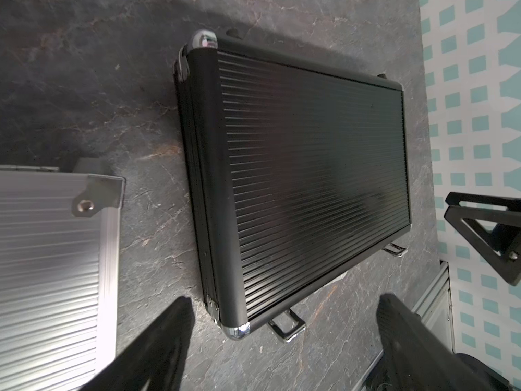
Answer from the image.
What advance is still needed to bring the fingertips level with the handle at pixel column 286, row 337?
Answer: approximately 48 millimeters
How far should the fingers shift up or down, in the wrist frame, to be in line with the handle at pixel column 286, row 337?
Answer: down: 100 millimeters
